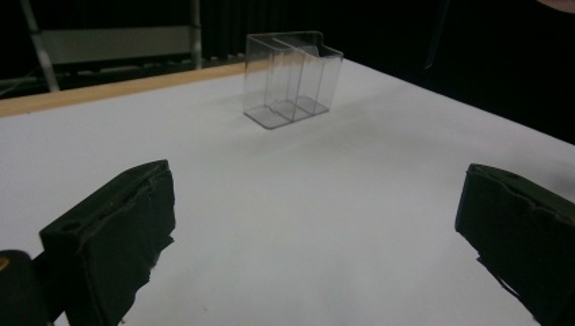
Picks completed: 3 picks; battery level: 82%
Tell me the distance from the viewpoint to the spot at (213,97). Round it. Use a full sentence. In camera coordinates, the spot at (213,97) has a depth of 44 cm.
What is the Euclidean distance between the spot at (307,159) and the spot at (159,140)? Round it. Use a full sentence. Going straight from the spot at (307,159) to the spot at (159,140) covers 17 cm.
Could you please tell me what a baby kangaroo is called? A joey
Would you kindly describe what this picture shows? A clear plastic container with compartments stands on a white tabletop, with two dark gripper fingers in the foreground and a dark background behind.
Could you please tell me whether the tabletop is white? Yes, the tabletop is white.
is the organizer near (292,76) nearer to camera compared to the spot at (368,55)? yes
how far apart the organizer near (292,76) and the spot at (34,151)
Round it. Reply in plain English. Straight-line distance, the organizer near (292,76) to the spot at (34,151): 28 cm.
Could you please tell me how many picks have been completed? 3 picks
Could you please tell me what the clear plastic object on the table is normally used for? It is normally used for holding and sorting small items such as pens or stationery.
